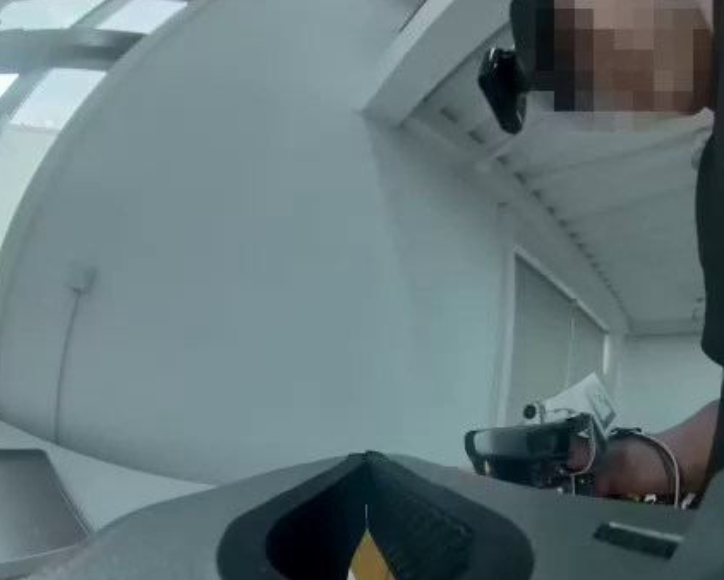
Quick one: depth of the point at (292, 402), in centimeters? about 86.8 cm
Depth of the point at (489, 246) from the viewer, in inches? about 64.1 in
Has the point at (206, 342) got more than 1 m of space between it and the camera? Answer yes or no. no
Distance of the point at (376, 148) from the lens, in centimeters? about 128.4 cm
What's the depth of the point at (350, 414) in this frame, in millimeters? about 967 mm
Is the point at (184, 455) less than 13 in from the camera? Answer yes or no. no
